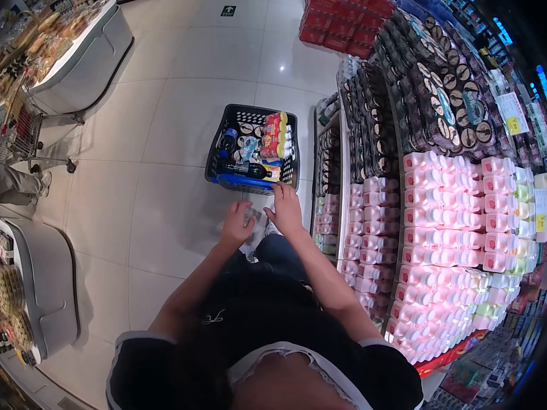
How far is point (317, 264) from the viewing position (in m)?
0.434

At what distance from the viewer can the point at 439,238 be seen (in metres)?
0.473

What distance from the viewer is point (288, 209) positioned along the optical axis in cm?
51.7

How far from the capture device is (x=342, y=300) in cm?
37.0

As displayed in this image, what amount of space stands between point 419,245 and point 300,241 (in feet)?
1.275

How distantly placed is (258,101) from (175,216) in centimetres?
107.2

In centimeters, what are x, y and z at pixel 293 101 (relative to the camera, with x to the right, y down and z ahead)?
(17.2, -82.1, 153.4)

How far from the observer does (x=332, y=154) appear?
4.262ft

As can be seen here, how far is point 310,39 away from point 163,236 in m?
2.238

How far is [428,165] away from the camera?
51.9cm

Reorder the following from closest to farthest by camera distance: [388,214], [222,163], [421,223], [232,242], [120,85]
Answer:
1. [232,242]
2. [421,223]
3. [388,214]
4. [222,163]
5. [120,85]

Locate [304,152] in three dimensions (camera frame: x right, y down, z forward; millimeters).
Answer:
(241, -393, 1546)

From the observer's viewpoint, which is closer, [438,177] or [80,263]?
[438,177]

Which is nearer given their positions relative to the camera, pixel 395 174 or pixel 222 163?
pixel 395 174

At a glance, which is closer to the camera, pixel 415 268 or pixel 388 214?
pixel 415 268

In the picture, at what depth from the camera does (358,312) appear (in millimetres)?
342

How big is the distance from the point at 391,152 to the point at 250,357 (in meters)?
0.893

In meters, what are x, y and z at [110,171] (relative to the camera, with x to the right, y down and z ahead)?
(-1.259, -0.261, 1.259)

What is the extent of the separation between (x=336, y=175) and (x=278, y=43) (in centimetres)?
145.6

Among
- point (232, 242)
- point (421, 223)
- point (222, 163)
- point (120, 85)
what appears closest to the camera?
point (232, 242)

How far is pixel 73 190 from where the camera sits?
117.0 cm

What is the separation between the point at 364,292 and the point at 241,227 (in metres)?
0.600

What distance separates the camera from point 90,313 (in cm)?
108.8
